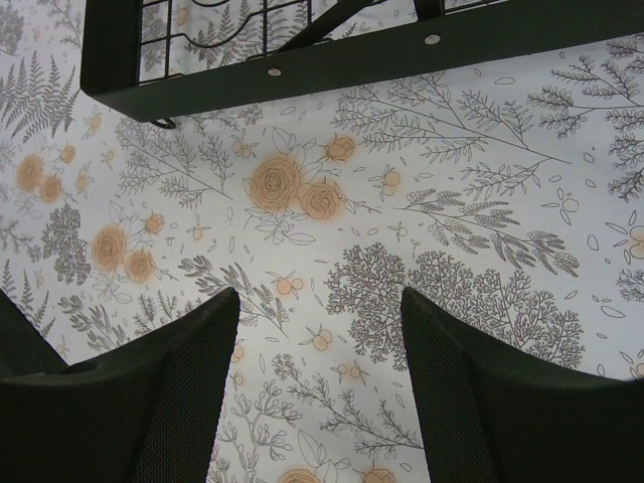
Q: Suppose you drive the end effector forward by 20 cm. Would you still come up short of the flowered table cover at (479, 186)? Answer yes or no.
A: No
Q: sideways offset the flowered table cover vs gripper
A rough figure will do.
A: Right 10 cm
